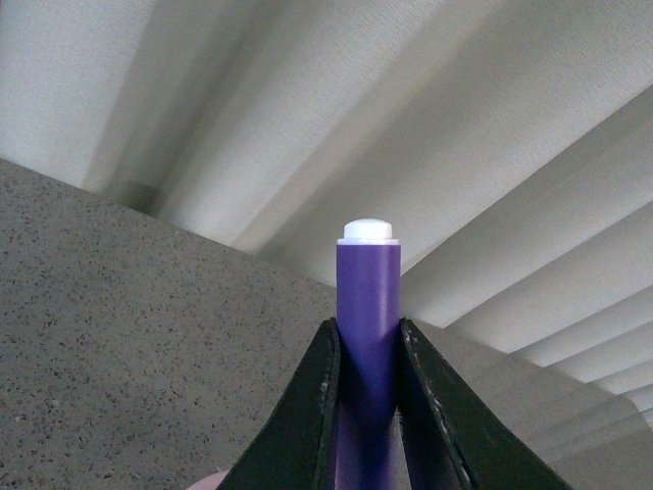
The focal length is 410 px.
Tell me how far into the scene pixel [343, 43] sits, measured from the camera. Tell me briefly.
From the viewpoint of this photo, pixel [343, 43] is 25.0 cm away.

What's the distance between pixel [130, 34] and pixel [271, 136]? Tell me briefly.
Taking depth into account, pixel [130, 34] and pixel [271, 136] are 10.6 cm apart.

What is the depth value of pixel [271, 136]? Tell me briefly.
The z-distance from the camera to pixel [271, 136] is 29.5 cm.

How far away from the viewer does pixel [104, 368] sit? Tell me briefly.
Looking through the camera, pixel [104, 368] is about 23.6 cm away.

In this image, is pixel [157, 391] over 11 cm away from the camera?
yes

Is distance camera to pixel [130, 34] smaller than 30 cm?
yes

